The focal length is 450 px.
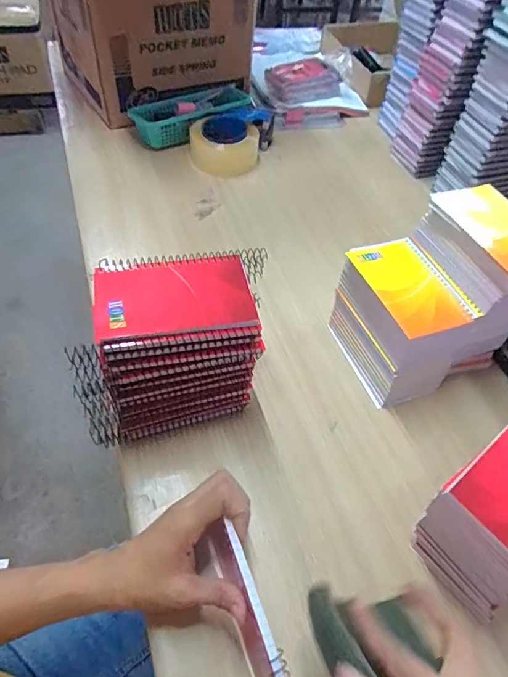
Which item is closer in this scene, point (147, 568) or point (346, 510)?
point (147, 568)

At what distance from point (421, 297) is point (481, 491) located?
0.213m

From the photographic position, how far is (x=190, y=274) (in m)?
0.413

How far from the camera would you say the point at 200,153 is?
793mm

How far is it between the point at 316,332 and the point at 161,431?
22.8cm

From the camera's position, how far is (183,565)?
13.29 inches

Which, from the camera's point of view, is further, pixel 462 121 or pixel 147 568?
pixel 462 121

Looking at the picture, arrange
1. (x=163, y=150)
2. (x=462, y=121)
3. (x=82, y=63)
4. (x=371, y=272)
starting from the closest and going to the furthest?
1. (x=371, y=272)
2. (x=462, y=121)
3. (x=163, y=150)
4. (x=82, y=63)

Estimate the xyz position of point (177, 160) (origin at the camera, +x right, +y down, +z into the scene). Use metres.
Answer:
(-0.136, -0.318, 0.811)

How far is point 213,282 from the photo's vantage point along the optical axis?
41.2cm

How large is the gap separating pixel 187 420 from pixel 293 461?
118mm

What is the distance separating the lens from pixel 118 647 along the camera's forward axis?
51.2cm

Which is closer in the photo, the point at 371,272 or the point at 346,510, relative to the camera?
the point at 346,510

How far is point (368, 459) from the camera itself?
19.18 inches

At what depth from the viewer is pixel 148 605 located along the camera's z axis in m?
0.336

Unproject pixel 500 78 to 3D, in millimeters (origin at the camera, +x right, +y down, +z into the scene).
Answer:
(354, -372, 651)

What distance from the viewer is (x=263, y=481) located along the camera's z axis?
17.81 inches

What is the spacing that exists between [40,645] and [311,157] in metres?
0.840

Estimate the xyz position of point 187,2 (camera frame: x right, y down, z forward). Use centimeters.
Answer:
(-11.5, -57.6, 77.8)

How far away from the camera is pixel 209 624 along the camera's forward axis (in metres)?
0.376

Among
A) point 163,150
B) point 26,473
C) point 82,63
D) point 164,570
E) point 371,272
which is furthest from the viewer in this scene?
point 26,473

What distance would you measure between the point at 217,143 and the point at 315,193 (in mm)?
193

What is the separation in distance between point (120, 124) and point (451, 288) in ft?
2.330
